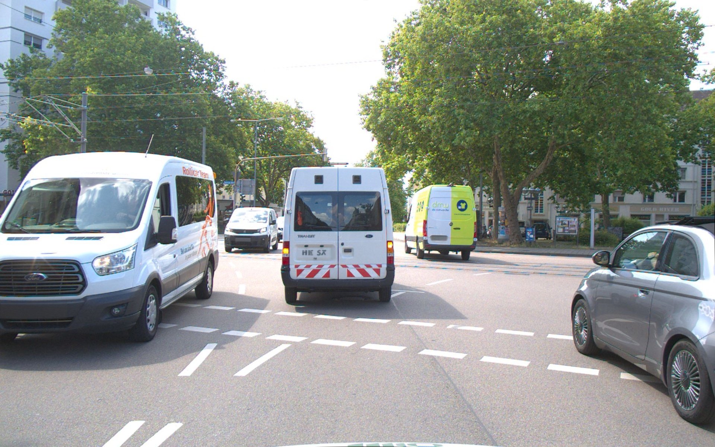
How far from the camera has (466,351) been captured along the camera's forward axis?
22.8 ft

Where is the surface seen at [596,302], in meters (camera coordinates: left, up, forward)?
(-2.61, -0.88, 6.73)

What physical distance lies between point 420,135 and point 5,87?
4721cm

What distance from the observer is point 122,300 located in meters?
7.14

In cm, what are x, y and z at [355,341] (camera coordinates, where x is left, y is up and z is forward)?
(9, -143, 743)

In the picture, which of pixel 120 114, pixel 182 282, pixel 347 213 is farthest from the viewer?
pixel 120 114

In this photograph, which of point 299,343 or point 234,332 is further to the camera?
point 234,332

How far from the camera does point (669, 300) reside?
519cm

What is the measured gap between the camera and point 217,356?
6.68 metres

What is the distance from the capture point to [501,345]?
7.24m

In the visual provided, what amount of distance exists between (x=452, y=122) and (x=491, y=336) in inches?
1182

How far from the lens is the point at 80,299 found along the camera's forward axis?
6856 millimetres

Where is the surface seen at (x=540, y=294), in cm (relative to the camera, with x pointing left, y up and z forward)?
(-357, -144, 1210)

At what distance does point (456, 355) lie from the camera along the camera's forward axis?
22.1 feet

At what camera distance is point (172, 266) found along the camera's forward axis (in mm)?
8536

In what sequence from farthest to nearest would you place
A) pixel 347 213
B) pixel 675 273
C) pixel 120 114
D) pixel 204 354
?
1. pixel 120 114
2. pixel 347 213
3. pixel 204 354
4. pixel 675 273

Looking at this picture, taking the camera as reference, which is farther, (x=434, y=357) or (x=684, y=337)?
(x=434, y=357)

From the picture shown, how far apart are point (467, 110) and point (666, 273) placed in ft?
107

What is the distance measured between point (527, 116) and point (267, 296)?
28342 mm

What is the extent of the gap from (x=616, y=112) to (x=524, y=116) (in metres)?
5.38

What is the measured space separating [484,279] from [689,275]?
1006 centimetres

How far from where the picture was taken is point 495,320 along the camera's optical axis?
29.4 ft

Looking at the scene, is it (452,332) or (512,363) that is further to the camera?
(452,332)
